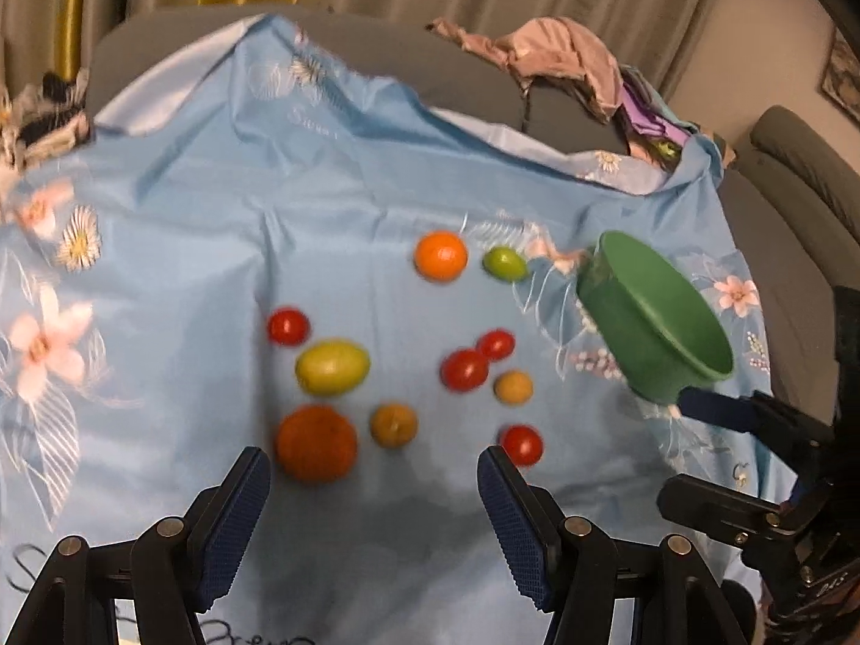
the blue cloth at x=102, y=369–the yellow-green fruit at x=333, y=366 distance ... 155 millimetres
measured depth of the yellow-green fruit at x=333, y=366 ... 215 millimetres
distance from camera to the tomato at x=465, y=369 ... 244 millimetres
